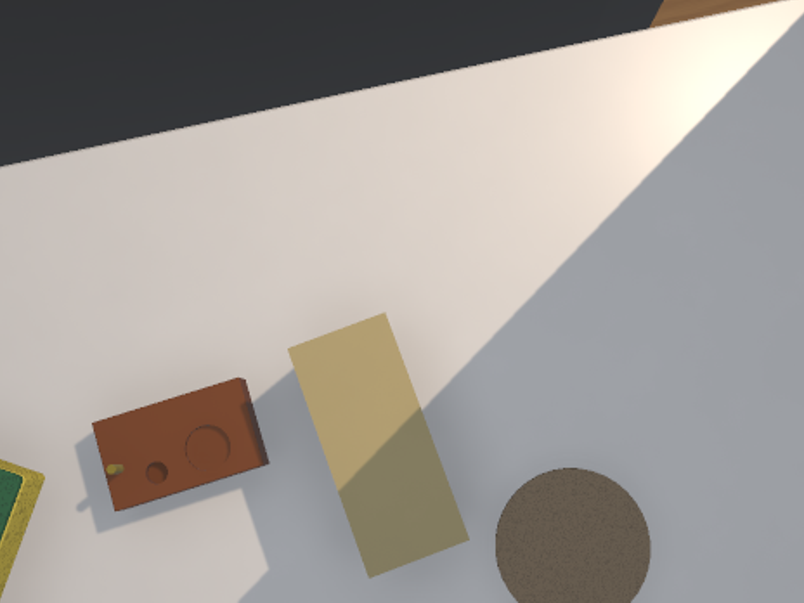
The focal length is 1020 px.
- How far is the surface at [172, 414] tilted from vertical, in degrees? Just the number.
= 90
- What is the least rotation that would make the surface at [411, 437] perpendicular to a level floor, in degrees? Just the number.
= 90
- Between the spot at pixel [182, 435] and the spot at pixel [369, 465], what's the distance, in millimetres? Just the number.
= 119
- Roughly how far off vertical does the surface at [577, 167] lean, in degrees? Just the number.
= 90
